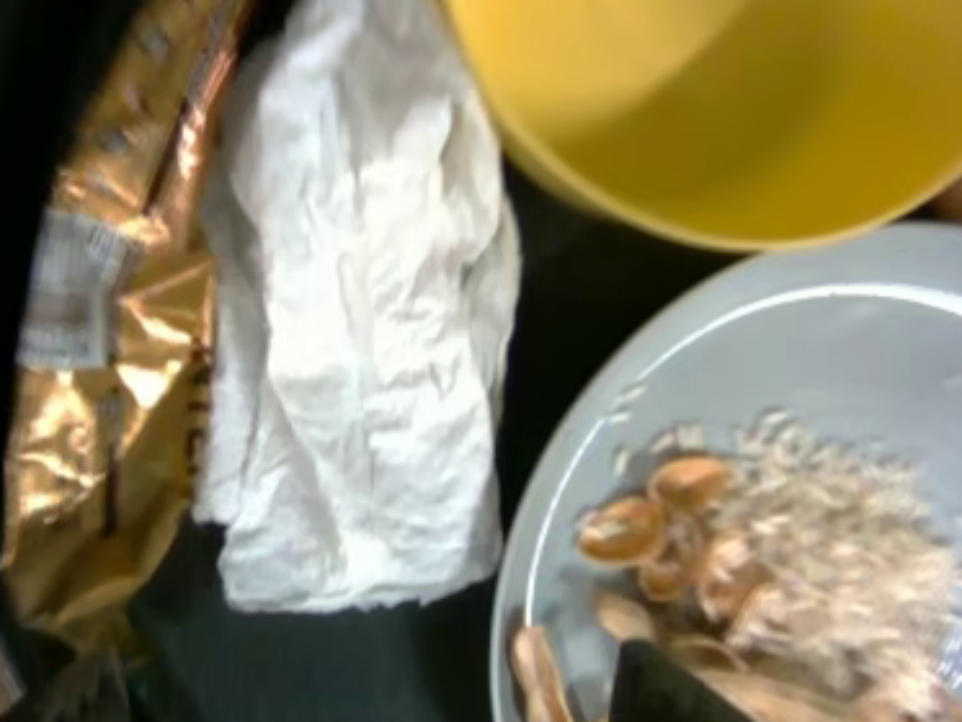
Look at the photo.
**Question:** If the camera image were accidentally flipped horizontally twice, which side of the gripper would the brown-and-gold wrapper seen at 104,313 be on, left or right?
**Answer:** left

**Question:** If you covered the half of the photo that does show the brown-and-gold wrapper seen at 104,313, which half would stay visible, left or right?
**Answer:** right

